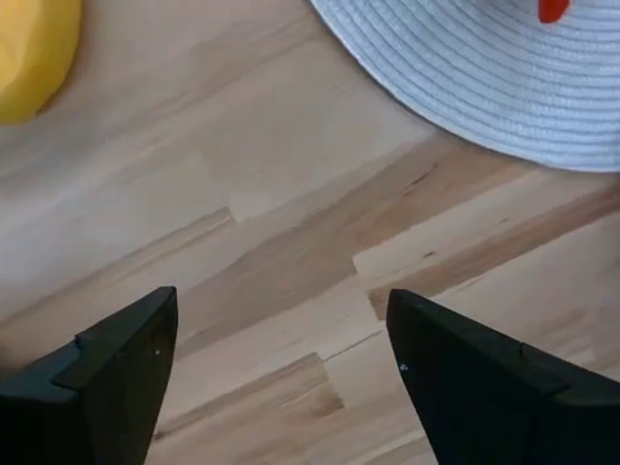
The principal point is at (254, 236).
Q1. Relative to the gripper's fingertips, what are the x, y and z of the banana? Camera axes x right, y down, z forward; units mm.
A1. -110, -91, 58

